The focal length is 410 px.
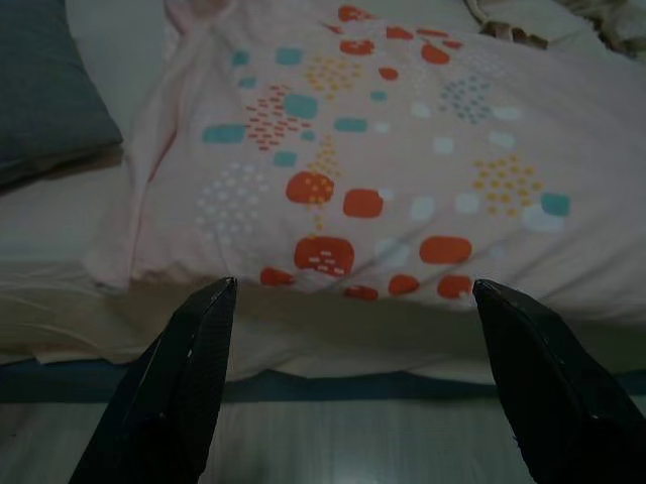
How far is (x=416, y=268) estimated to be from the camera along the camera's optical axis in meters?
0.336

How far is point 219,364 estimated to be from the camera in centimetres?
9.4

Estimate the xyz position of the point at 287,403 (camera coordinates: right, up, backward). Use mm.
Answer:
(-61, -317, -763)

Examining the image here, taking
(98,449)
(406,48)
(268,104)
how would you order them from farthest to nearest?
1. (406,48)
2. (268,104)
3. (98,449)

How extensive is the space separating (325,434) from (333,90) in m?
0.607

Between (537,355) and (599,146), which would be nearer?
(537,355)

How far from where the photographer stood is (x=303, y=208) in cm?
33.7

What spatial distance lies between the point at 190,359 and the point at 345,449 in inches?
29.26

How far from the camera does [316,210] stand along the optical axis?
0.337m

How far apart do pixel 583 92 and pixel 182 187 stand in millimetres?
431

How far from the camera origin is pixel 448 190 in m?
0.345

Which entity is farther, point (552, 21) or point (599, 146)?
point (552, 21)

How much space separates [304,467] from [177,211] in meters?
0.559

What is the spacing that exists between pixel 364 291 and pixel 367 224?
0.195 ft

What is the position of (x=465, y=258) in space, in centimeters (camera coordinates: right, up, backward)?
(11.9, -2.0, -33.2)

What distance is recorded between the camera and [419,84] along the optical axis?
40.0 cm

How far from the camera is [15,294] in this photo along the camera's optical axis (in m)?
0.437

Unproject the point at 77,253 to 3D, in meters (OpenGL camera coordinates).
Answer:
(-0.248, -0.020, -0.419)

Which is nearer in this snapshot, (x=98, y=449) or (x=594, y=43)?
(x=98, y=449)

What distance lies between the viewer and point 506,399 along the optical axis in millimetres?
94

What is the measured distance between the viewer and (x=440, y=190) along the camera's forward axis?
1.132 feet

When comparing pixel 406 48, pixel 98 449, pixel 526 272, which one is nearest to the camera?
pixel 98 449

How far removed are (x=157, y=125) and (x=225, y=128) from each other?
3.41 inches
